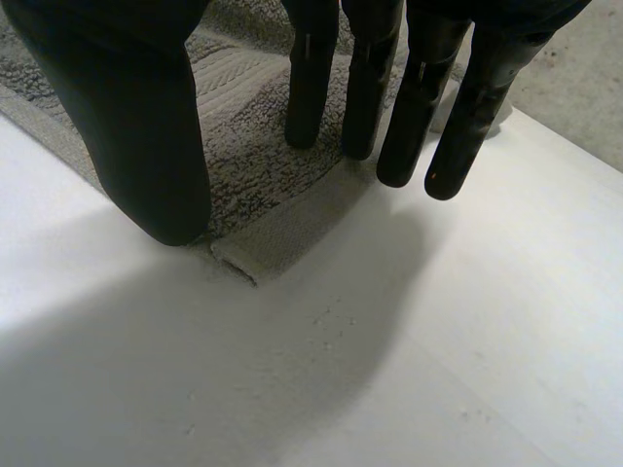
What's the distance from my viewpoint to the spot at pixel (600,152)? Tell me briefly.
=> Depth: 51.2 cm.
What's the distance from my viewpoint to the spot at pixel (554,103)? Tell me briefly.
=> It's 52.4 cm away.
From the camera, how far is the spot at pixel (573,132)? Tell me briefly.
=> Its depth is about 52.2 cm.
